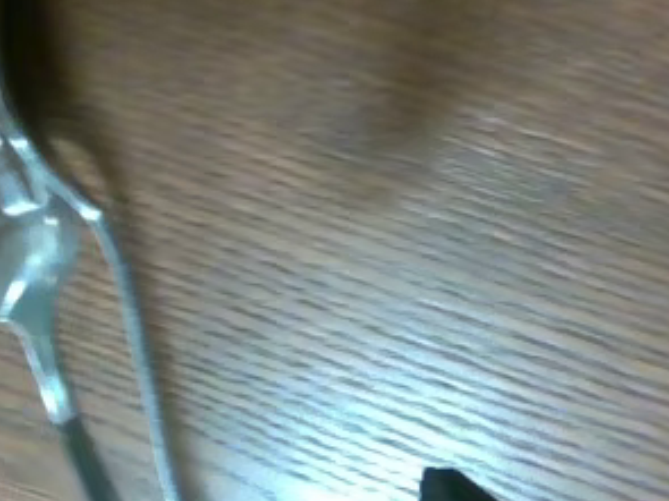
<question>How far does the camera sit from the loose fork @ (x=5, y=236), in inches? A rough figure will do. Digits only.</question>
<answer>5</answer>
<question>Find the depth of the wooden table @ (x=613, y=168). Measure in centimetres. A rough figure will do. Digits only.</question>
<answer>13</answer>
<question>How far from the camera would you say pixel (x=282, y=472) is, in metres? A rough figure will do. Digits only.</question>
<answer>0.15</answer>
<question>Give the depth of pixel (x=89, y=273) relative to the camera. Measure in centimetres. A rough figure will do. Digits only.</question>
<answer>13</answer>
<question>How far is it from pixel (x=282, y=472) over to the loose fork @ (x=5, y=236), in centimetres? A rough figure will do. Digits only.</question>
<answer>7</answer>
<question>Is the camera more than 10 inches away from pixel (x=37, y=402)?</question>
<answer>no</answer>
